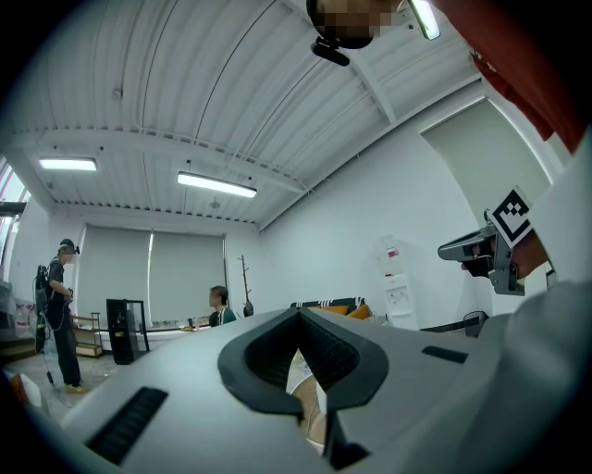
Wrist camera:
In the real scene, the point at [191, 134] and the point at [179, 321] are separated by 3.3 m, point to point.
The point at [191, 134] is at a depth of 1.3 m.
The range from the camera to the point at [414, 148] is 1.3 m.
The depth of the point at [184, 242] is 2.7 m.
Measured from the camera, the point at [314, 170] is 2.4 m away.
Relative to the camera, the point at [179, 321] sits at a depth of 2.1 m.
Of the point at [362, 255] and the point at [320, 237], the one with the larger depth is the point at [320, 237].
